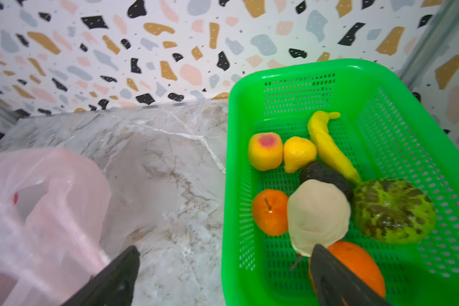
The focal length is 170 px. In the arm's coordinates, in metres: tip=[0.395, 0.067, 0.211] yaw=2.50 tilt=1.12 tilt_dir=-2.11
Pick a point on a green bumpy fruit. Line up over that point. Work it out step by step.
Green bumpy fruit: at (393, 210)
Going straight down, the gripper lands at: (245, 273)
Offset right in the image ≈ 0.170 m
Offset up in the image ≈ 0.052 m
Image right, in the arm's axes = (cos(yaw), sin(yaw)) = (cos(2.50), sin(2.50)) = (-0.801, 0.598)
Image up, in the arm's axes = (-sin(yaw), cos(yaw)) = (-0.598, -0.801)
Move = offset right × image right + offset up × image up = 0.170 × (-0.801, 0.598) + 0.052 × (-0.598, -0.801) = (-0.167, 0.060) m
Target = tip + move = (0.395, 0.067) + (-0.167, 0.060) = (0.228, 0.127) m
Length of the move = √((-0.167)² + 0.060²) = 0.177 m
Lined up already (within 0.02 m)? 0.177 ≥ 0.02, so no
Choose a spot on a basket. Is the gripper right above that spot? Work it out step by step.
Basket: at (229, 161)
Going straight down, the gripper lands at: (245, 273)
Offset right in the image ≈ -0.010 m
Offset up in the image ≈ 0.119 m
Image right, in the arm's axes = (cos(yaw), sin(yaw)) = (cos(2.50), sin(2.50)) = (-0.801, 0.598)
Image up, in the arm's axes = (-sin(yaw), cos(yaw)) = (-0.598, -0.801)
Move = offset right × image right + offset up × image up = -0.010 × (-0.801, 0.598) + 0.119 × (-0.598, -0.801) = (-0.063, -0.101) m
Target = tip + move = (0.395, 0.067) + (-0.063, -0.101) = (0.332, -0.034) m
Length of the move = √((-0.063)² + (-0.101)²) = 0.119 m
Lined up (within 0.02 m)? 0.119 ≥ 0.02, so no
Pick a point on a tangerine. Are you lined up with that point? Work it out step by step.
Tangerine: at (358, 264)
Going straight down, the gripper lands at: (245, 273)
Offset right in the image ≈ 0.120 m
Offset up in the image ≈ 0.006 m
Image right, in the arm's axes = (cos(yaw), sin(yaw)) = (cos(2.50), sin(2.50)) = (-0.801, 0.598)
Image up, in the arm's axes = (-sin(yaw), cos(yaw)) = (-0.598, -0.801)
Move = offset right × image right + offset up × image up = 0.120 × (-0.801, 0.598) + 0.006 × (-0.598, -0.801) = (-0.100, 0.067) m
Target = tip + move = (0.395, 0.067) + (-0.100, 0.067) = (0.295, 0.134) m
Length of the move = √((-0.100)² + 0.067²) = 0.120 m
Lined up (within 0.02 m)? 0.120 ≥ 0.02, so no
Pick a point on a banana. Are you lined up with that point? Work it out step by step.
Banana: at (328, 145)
Going straight down, the gripper lands at: (245, 273)
Offset right in the image ≈ 0.148 m
Offset up in the image ≈ 0.168 m
Image right, in the arm's axes = (cos(yaw), sin(yaw)) = (cos(2.50), sin(2.50)) = (-0.801, 0.598)
Image up, in the arm's axes = (-sin(yaw), cos(yaw)) = (-0.598, -0.801)
Move = offset right × image right + offset up × image up = 0.148 × (-0.801, 0.598) + 0.168 × (-0.598, -0.801) = (-0.219, -0.046) m
Target = tip + move = (0.395, 0.067) + (-0.219, -0.046) = (0.176, 0.021) m
Length of the move = √((-0.219)² + (-0.046)²) = 0.224 m
Lined up (within 0.02 m)? 0.224 ≥ 0.02, so no
